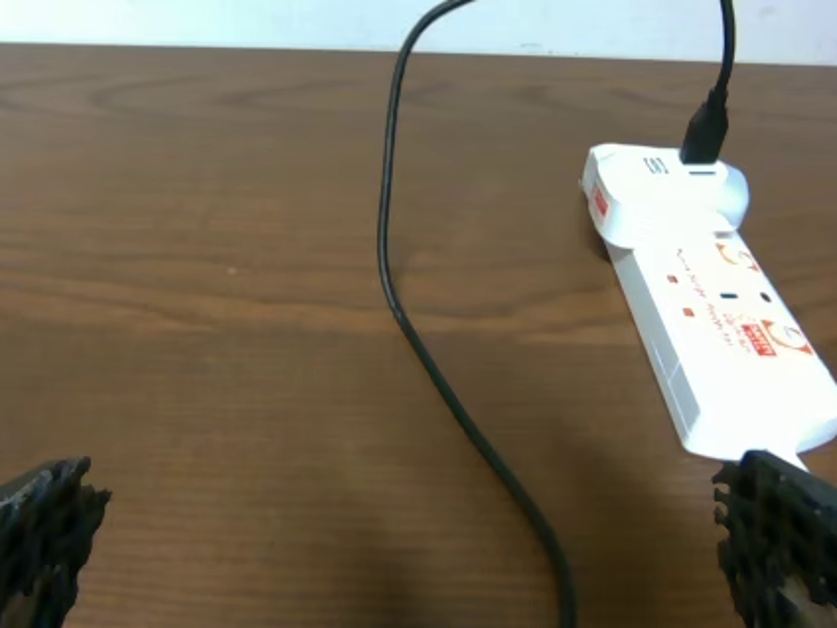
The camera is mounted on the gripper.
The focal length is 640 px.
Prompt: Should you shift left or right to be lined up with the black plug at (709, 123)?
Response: right

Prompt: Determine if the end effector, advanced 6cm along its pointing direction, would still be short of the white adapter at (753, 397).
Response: yep

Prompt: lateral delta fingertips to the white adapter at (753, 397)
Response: 13.1cm to the right

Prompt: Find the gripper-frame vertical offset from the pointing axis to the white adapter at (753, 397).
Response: 6.4cm down

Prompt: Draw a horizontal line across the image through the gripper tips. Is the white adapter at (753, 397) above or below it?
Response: above

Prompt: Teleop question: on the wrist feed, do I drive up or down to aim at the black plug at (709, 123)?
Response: up

